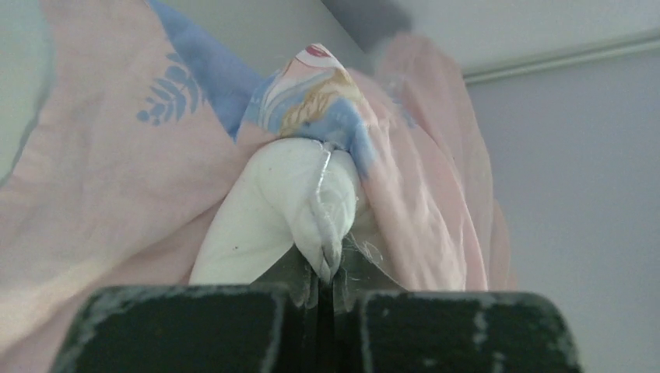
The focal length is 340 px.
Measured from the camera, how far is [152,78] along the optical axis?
208mm

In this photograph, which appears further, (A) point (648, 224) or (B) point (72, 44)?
(A) point (648, 224)

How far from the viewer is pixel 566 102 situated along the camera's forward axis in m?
0.710

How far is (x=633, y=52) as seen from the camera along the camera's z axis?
661mm

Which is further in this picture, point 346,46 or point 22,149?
point 346,46

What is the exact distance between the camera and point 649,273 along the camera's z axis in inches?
24.63

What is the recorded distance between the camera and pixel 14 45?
0.166m

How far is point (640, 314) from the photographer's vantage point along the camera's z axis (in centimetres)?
62.6

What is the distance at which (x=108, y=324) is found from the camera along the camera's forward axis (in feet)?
0.097

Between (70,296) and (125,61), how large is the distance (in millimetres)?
139

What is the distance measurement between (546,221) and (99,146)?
2.645 ft

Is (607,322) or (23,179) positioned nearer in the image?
(23,179)

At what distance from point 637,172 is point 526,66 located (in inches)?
12.31

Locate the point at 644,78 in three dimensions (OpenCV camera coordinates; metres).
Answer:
(0.625, -0.218, 0.649)

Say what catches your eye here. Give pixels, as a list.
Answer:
- pillow (268, 210)

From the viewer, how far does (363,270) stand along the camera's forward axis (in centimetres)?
8.7

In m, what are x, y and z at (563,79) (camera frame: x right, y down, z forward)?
(0.508, -0.238, 0.716)

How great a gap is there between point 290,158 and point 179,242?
10.8 cm
